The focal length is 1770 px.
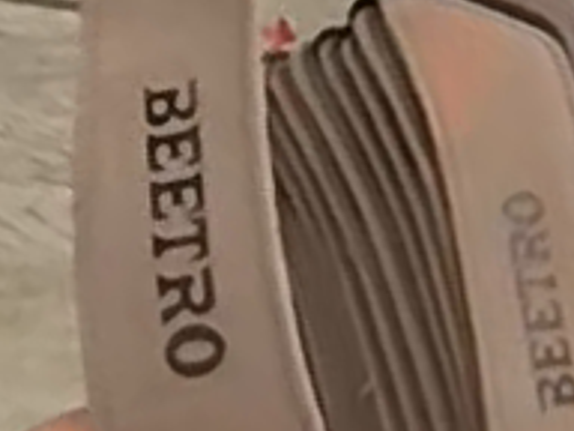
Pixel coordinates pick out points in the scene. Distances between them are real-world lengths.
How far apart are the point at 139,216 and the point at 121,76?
32mm

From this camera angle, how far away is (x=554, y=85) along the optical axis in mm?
490

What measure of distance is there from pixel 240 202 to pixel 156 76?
3.5 cm

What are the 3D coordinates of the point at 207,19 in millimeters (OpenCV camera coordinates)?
(-16, -40, 364)

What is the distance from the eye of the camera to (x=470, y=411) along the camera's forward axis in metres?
0.455

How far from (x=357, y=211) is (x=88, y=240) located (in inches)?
6.28

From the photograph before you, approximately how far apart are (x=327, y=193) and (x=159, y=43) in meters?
0.148

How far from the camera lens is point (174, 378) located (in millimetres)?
335

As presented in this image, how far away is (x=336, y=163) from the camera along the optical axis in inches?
19.76

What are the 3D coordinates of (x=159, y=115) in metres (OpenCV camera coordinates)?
(-0.025, -0.020, 0.357)

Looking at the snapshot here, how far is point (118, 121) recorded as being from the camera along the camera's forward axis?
0.356m

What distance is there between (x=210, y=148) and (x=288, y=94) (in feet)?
0.543

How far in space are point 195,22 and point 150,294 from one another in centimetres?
6.0

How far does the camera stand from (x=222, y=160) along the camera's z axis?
34.7 cm

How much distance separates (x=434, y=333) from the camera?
0.471 m

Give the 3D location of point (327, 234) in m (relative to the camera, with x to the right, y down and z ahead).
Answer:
(0.011, 0.006, 0.502)

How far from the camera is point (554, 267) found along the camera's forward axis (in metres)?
0.467

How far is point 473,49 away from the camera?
1.614 ft
